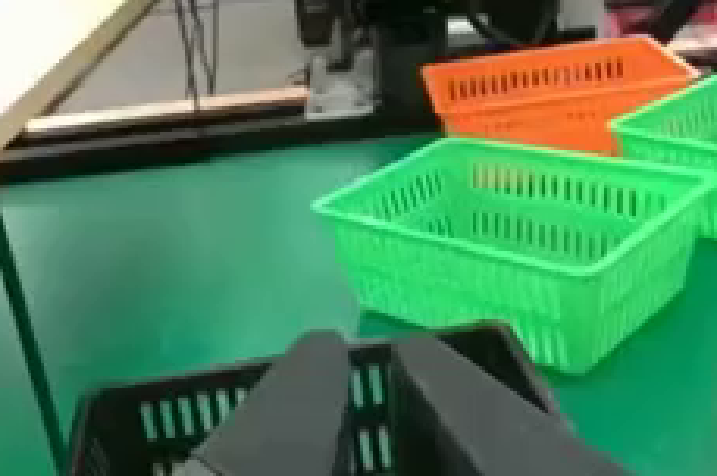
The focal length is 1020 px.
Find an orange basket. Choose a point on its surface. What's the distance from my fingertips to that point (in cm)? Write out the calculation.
Where the fingertips would meet: at (362, 389), depth ≈ 11.0 cm
Orange basket: at (543, 95), depth ≈ 60.7 cm
Forward = object depth − fingertip depth = 60.7 − 11.0 = 49.7 cm
Right of the fingertips ≈ 15.4 cm
Down from the fingertips ≈ -8.9 cm
Straight-line distance = √(forward² + right² + down²) = √(49.7² + 15.4² + (-8.9)²) = 52.8 cm
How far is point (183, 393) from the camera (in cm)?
37.1
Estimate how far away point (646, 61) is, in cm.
64.2
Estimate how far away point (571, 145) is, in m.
0.60
